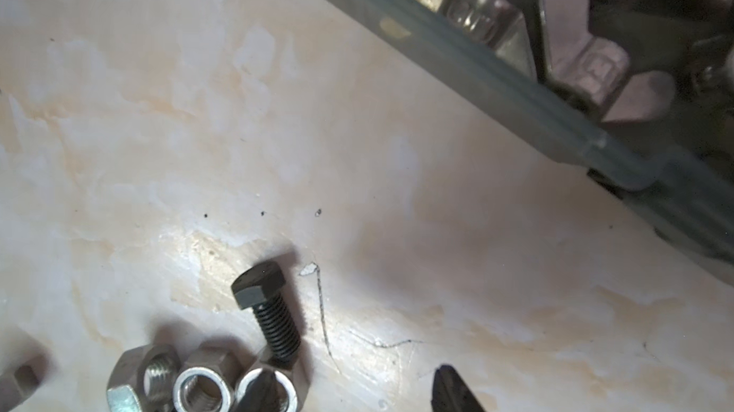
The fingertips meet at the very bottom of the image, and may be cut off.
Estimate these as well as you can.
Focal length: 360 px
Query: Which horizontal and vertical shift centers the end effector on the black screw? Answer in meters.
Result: 0.032 m left, 0.004 m up
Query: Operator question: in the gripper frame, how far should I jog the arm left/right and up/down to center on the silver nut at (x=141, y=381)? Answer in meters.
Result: 0.077 m left, 0.031 m down
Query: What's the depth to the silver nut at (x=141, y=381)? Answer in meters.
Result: 0.130 m
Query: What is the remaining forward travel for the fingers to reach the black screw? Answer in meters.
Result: 0.032 m
